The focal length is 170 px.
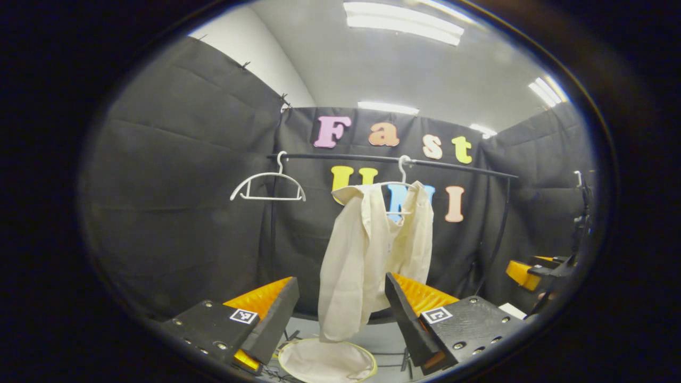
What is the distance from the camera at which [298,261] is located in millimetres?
1098

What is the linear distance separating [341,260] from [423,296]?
304 mm

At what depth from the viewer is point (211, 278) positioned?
689 mm

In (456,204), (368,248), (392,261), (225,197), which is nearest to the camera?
(368,248)

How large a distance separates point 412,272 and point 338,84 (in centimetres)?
297.6

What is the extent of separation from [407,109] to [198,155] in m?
3.09

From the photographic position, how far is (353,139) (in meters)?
1.26

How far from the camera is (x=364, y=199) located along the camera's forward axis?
402mm

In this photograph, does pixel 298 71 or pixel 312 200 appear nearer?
pixel 312 200

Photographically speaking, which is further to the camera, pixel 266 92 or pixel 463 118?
pixel 463 118

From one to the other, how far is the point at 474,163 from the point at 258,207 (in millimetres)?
1802

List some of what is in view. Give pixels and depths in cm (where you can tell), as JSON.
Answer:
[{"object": "round laundry hamper", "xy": [298, 348]}, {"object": "cream shirt", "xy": [372, 255], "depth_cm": 39.1}, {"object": "white hanger", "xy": [404, 167]}, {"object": "black rail", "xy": [452, 166]}]

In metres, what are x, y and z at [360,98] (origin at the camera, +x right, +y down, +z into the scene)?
(0.362, -1.932, 2.542)

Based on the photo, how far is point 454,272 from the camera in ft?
3.33

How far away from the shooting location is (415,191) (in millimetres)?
530

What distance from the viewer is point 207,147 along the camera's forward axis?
0.70 metres

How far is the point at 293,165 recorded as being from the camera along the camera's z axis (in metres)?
1.26

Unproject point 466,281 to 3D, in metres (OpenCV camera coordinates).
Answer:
(1.089, 0.856, 0.978)
